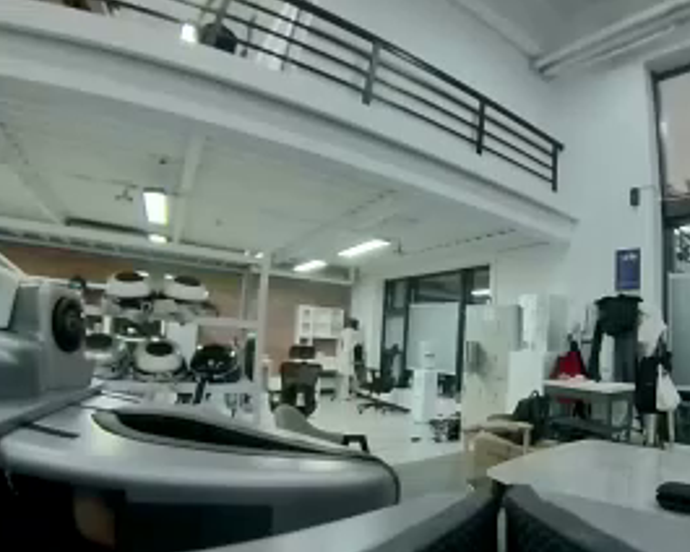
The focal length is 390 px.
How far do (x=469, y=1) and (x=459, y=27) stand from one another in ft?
1.10

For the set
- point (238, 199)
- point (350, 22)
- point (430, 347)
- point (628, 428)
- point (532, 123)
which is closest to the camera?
point (628, 428)

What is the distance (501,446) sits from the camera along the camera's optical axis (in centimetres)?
269.8

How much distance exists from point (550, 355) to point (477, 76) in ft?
10.08

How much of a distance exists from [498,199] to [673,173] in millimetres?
2017

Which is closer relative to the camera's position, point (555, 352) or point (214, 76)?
point (214, 76)

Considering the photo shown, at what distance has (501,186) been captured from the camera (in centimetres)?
345.4

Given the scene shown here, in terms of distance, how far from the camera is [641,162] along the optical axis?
3185mm

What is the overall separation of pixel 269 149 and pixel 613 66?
395.3 cm

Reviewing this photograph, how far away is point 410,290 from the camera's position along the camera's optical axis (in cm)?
623.4

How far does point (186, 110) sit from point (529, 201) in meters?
3.05

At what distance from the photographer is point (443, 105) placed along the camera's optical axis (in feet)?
11.66

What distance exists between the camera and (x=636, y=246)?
3.14m

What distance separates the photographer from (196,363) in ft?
8.46

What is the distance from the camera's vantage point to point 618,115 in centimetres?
349.6

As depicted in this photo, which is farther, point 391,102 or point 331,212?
point 331,212

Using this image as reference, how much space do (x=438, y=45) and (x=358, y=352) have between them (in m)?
4.18

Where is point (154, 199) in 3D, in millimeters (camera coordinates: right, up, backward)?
(-1826, 717, -3907)

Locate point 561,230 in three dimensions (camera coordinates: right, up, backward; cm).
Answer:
(231.2, 54.2, -385.7)

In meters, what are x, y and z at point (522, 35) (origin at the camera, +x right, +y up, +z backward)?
(1.853, 2.930, -3.971)

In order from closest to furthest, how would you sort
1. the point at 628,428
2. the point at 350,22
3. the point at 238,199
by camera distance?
the point at 628,428
the point at 350,22
the point at 238,199

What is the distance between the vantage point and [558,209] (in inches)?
147.77

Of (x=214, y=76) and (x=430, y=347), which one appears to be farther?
(x=430, y=347)
